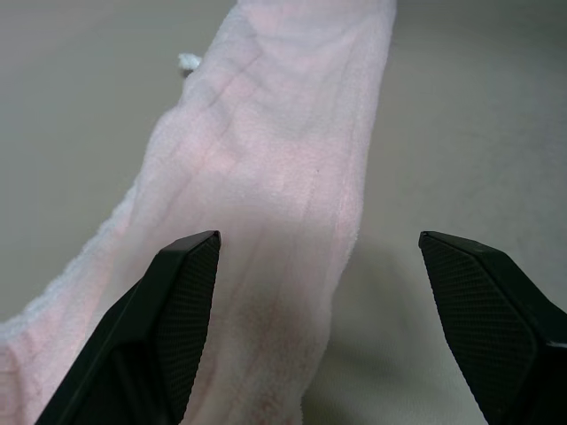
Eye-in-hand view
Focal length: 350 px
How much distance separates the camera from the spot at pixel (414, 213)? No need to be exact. about 14 centimeters
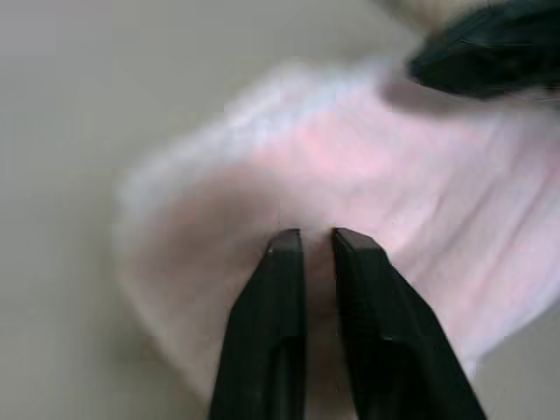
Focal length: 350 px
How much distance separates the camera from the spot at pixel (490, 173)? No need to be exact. about 13 centimeters
